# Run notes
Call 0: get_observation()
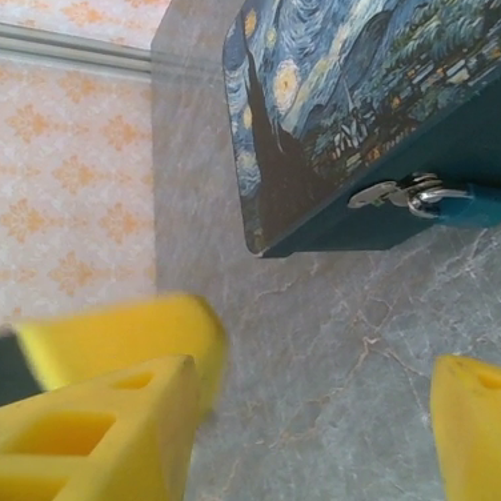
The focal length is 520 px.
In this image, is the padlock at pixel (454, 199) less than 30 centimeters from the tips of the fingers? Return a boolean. True
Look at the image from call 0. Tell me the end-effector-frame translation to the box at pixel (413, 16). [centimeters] 2.9 centimeters to the right; 5.0 centimeters up; 9.2 centimeters forward
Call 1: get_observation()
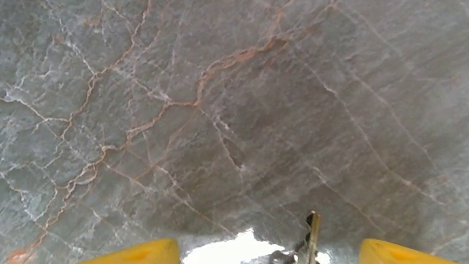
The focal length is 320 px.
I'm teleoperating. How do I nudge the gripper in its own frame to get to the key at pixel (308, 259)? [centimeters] 1.3 centimeters to the right; 0.8 centimeters down; 0.5 centimeters forward
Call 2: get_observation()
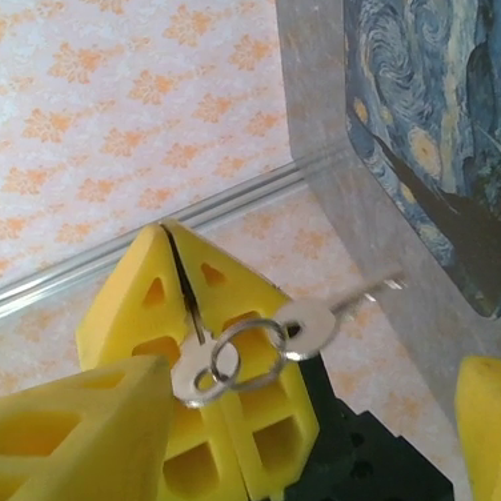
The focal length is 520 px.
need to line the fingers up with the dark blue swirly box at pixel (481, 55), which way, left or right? Right
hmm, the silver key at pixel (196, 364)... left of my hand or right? Left
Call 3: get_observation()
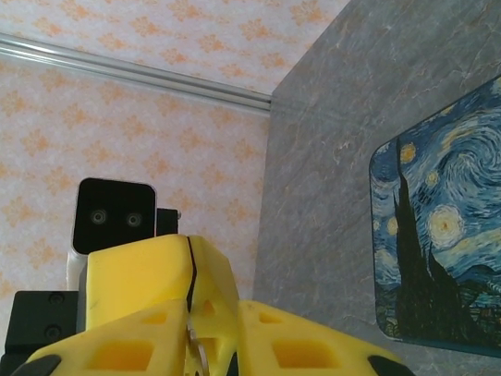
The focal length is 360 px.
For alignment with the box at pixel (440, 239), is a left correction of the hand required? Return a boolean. False
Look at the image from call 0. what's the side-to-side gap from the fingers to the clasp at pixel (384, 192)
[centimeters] 2.5 centimeters to the right
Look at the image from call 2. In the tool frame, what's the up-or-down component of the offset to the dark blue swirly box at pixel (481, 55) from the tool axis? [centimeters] 3.9 centimeters up
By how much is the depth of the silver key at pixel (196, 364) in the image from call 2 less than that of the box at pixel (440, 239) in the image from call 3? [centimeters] 8.4 centimeters
